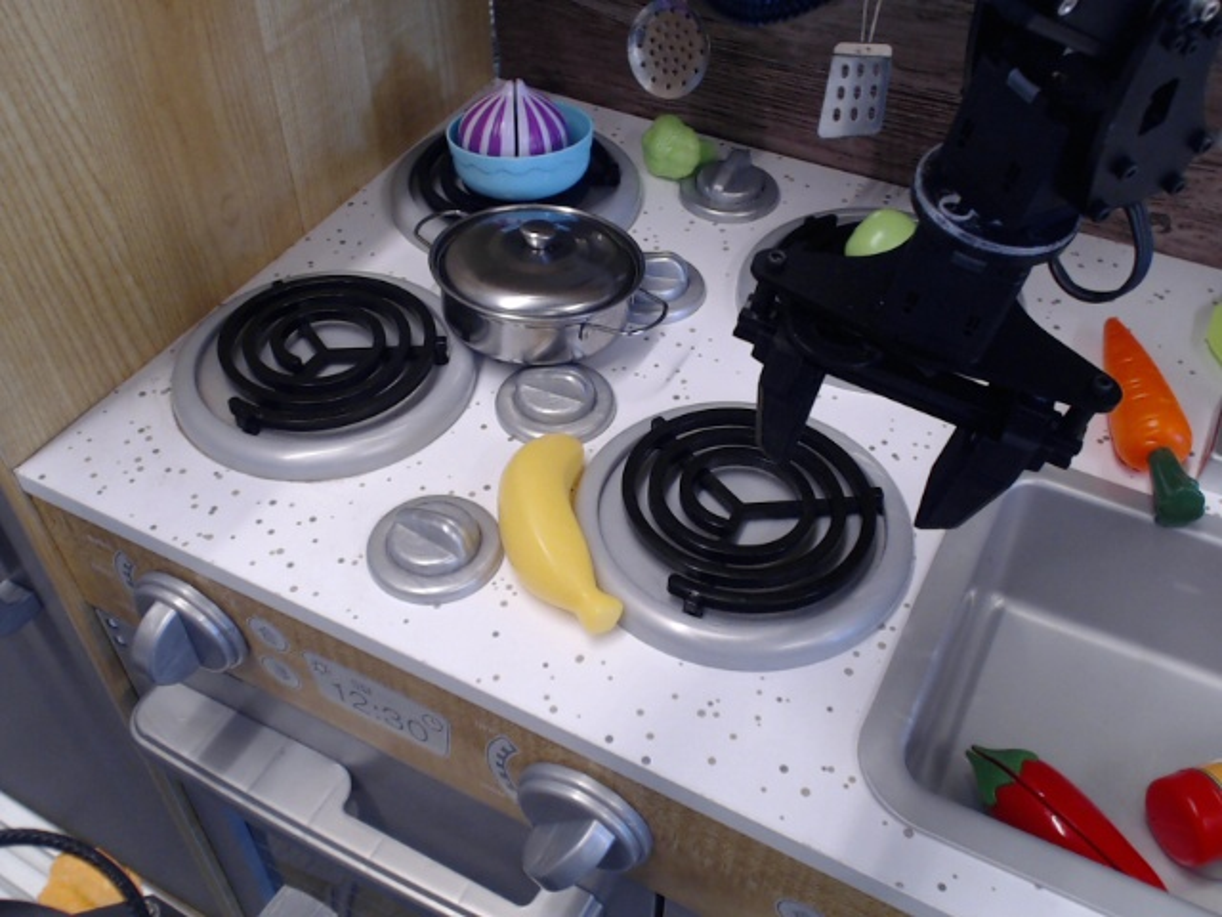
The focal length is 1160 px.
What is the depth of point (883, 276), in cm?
32.1
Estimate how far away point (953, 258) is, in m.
0.282
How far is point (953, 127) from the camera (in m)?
0.268
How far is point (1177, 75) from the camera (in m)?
0.231
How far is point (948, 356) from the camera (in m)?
0.304
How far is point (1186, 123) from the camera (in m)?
0.249
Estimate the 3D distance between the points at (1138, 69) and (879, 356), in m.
0.118
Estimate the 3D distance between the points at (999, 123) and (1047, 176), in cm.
1.6
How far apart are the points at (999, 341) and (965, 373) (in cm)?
1.6
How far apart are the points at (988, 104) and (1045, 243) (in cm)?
3.5
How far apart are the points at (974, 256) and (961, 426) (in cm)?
7.2
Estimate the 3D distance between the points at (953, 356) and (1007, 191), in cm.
5.4
